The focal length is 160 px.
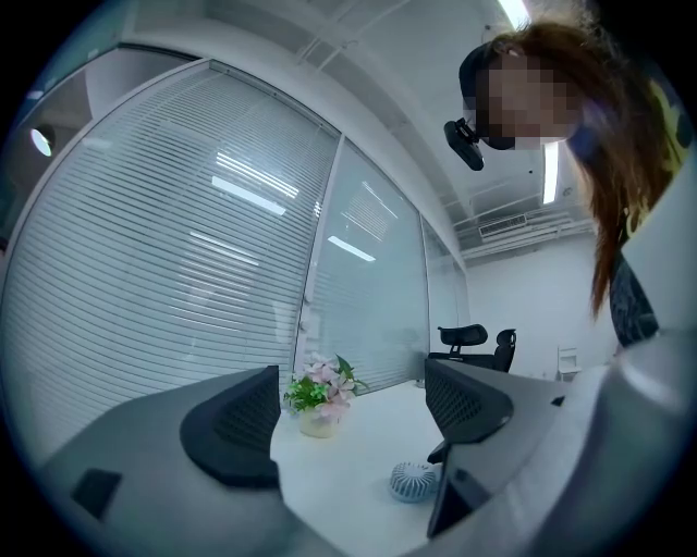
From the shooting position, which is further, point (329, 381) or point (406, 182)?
point (406, 182)

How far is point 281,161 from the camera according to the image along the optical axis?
614 mm

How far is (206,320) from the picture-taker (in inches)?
13.86

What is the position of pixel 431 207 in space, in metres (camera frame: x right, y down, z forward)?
(1.158, -1.046, 2.088)

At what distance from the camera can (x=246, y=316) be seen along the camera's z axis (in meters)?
0.433

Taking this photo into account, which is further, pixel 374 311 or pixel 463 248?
pixel 463 248

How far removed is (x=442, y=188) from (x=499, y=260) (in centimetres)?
194.8

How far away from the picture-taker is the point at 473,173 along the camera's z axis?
1.938 m

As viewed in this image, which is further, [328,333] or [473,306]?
[473,306]

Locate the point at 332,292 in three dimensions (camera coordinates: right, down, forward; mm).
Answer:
(-73, 49, 661)

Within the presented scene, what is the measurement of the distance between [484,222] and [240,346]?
154.33 inches

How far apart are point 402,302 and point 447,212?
9.315 ft

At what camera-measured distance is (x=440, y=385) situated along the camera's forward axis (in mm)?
69

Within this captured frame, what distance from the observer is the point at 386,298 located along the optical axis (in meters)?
0.905

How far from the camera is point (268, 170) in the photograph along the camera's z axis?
0.563m

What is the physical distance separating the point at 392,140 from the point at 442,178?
1178mm

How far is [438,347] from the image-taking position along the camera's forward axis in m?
1.309
